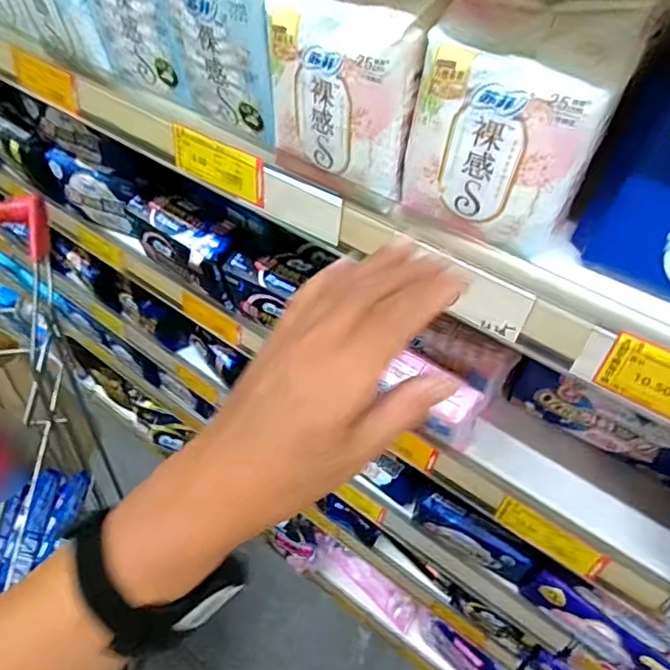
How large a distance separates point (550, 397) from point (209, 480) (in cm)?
37.1

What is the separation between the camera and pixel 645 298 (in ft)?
1.044

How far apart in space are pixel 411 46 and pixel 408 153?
6.1 cm

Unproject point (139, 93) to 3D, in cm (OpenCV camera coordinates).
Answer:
(-16.4, -20.1, 47.5)

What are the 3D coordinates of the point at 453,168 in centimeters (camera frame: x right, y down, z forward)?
(6.7, -9.3, 32.4)

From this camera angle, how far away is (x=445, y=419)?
48.0 centimetres

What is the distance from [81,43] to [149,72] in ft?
0.233

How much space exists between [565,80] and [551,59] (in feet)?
0.038

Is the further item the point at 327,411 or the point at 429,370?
the point at 429,370

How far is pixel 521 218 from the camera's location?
12.73 inches

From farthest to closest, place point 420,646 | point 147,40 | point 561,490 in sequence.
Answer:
point 420,646 > point 561,490 > point 147,40

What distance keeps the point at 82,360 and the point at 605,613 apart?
1.222m

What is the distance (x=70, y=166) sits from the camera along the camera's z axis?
676mm

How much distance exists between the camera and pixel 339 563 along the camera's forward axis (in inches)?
44.00

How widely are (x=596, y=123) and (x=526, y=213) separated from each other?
0.186ft

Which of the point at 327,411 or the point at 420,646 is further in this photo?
the point at 420,646

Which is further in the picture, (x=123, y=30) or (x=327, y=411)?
(x=123, y=30)

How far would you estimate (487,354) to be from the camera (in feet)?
1.679

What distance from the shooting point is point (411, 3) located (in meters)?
0.304

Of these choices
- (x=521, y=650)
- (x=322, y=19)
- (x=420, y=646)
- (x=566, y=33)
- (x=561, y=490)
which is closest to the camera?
(x=566, y=33)

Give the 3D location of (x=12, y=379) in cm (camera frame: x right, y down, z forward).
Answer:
(-44.2, 6.2, 74.1)

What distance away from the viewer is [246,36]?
1.142 ft

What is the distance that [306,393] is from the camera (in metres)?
0.250
